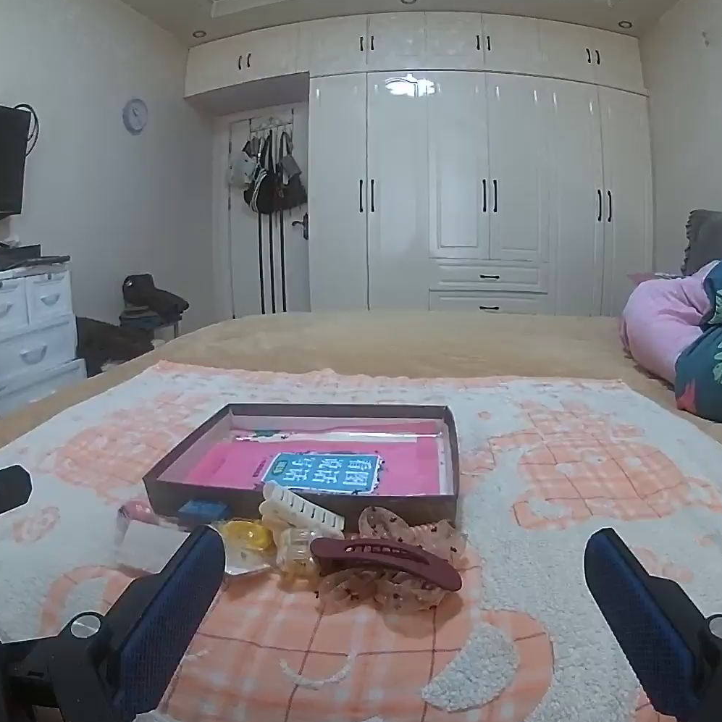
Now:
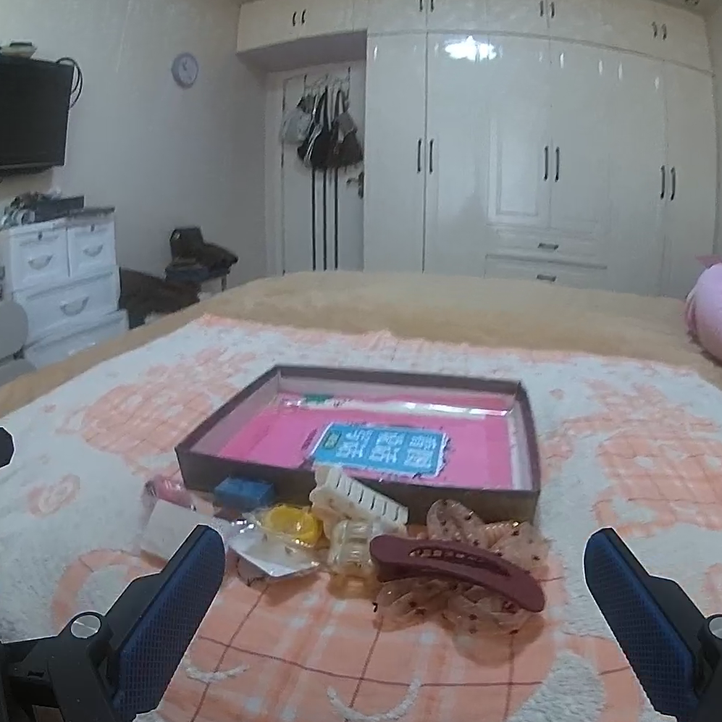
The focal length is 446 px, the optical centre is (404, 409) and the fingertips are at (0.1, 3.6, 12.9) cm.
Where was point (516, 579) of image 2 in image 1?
[435, 566]
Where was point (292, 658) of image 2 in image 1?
[250, 639]
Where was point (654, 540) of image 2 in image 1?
[567, 531]
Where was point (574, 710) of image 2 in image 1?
[491, 670]
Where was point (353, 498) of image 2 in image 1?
[295, 509]
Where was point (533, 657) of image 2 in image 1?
[453, 629]
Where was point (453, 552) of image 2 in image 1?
[380, 546]
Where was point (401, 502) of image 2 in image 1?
[338, 513]
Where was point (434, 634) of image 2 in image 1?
[367, 614]
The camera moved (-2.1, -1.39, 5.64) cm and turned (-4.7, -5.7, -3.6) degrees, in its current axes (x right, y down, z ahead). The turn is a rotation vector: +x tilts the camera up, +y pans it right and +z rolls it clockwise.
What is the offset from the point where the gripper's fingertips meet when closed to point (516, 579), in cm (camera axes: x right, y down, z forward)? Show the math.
In image 1: (435, 566)
Lens distortion: too large to triangulate
Depth ≈ 23.7 cm
Right of the camera ≈ 6.5 cm
Down from the camera ≈ 9.8 cm
From the fingertips = (right, down, depth) − fingertips = (6.5, 9.8, 23.7) − (0.1, 3.6, 12.9) = (6.4, 6.2, 10.8) cm
Is that point where the fingertips would close? no
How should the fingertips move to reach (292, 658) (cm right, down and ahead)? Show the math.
In image 1: (250, 639)
Lens distortion: significant, but it mostly cancels in the depth
Without the rotation = (250, 639) rotated by (4.7, 5.7, 3.6) degrees = (291, 581)
Shift in y = 581 − 658 = -77 px
Pixels from centre = 581 − 409 = 172 px
Depth = (focal length × move down − pixels from centre × move ahead) / shift = (446 × (-1.39) − 172 × 5.64) / (-77) = (-619.94 − 970.08) / (-77) = -1590.02 / (-77) = 20.6 cm
Right of the camera ≈ -5.9 cm
Down from the camera ≈ 13.3 cm
From the fingertips = (right, down, depth) − fingertips = (-5.9, 13.3, 20.6) − (0.1, 3.6, 12.9) = (-6.0, 9.7, 7.7) cm
Is that point where the fingertips would close? no
